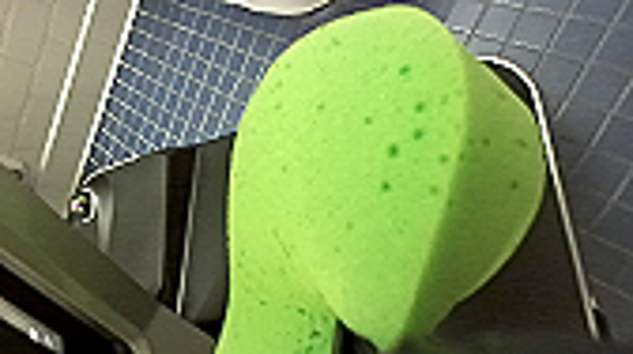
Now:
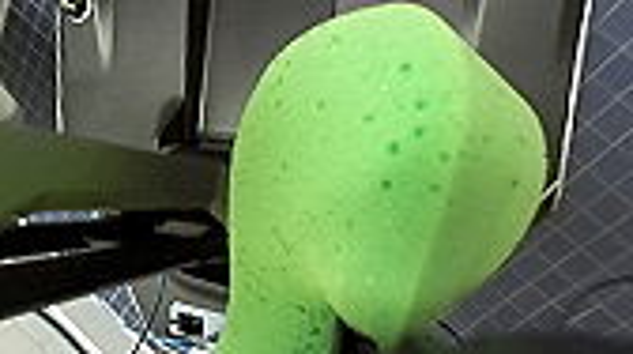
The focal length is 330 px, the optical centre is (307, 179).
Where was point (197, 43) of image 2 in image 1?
[177, 228]
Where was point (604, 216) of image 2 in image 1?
out of view
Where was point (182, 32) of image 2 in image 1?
[161, 222]
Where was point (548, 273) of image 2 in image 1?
out of view
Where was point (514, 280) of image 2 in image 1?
out of view
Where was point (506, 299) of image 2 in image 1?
out of view
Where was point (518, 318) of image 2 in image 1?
out of view
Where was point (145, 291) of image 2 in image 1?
out of view
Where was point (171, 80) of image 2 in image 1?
[150, 269]
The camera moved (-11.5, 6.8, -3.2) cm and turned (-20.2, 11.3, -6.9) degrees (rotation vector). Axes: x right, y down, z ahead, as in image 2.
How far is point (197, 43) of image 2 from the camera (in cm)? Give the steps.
In image 1: (177, 228)
Lens distortion: small
Corrected for the turn = (177, 228) rotated by (20.2, -11.3, 6.9) degrees = (92, 86)
Disparity in x = 92 - 197 = -105 px
Pixels from centre = 92 - 307 = -215 px
Depth = (focal length * move right - pixels from centre * move ahead) / disparity = (330 * (-11.5) - (-215) * (-3.2)) / (-105) = (-3795 - 688) / (-105) = -4483 / (-105) = 42.7 cm
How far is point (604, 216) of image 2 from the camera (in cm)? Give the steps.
In image 1: out of view, so can't triangulate
Depth by eye ~ 33.8 cm
